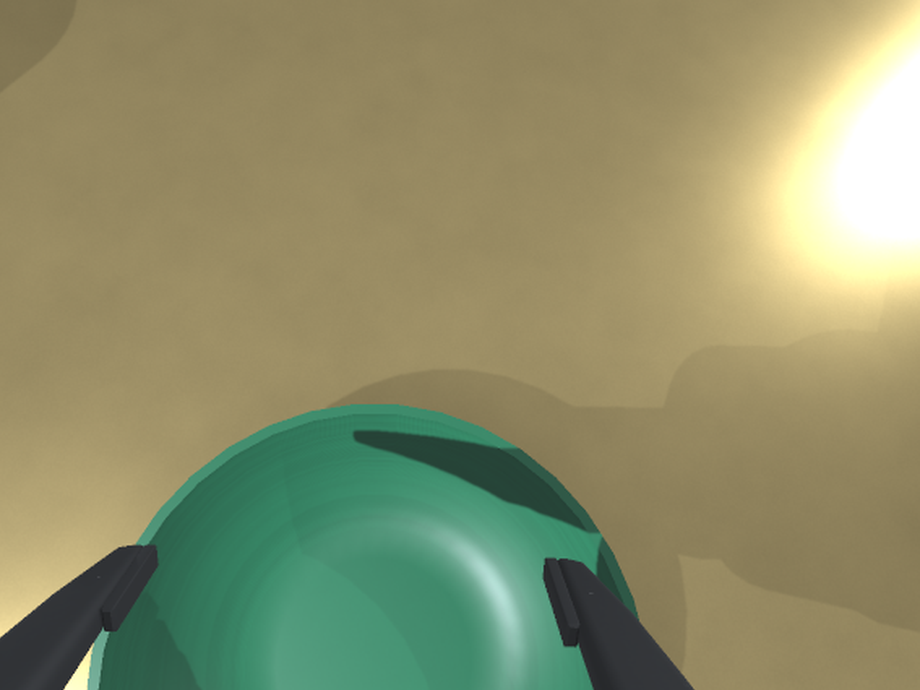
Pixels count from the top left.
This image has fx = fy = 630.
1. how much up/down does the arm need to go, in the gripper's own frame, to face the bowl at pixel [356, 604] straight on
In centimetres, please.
5.9 centimetres down
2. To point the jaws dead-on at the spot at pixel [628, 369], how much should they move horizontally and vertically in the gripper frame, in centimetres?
9.1 centimetres to the right; 0.2 centimetres up
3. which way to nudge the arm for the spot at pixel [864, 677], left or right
right
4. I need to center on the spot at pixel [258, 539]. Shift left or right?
left
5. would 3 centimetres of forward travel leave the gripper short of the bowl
yes
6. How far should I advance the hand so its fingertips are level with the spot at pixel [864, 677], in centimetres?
about 5.7 centimetres
